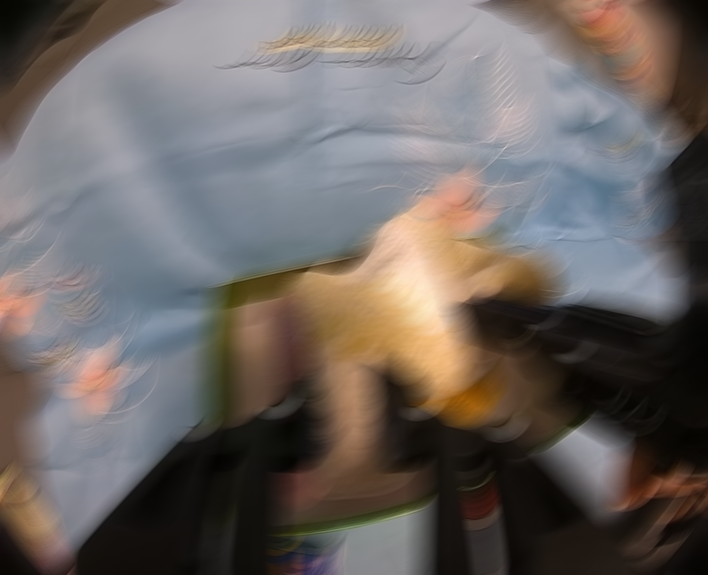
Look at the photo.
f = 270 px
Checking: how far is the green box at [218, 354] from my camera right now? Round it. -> 0.19 m.
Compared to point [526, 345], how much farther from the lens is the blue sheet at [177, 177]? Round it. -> 0.09 m.
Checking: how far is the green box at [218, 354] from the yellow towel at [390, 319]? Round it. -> 0.15 m.
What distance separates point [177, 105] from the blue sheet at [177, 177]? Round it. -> 0.06 m.
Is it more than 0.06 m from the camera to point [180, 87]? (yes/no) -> Yes.
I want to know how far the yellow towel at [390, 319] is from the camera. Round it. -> 0.10 m.
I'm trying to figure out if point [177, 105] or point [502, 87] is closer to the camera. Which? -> Point [177, 105].
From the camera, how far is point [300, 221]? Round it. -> 0.23 m.
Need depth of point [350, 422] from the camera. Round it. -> 0.08 m.
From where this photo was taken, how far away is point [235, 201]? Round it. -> 0.21 m.
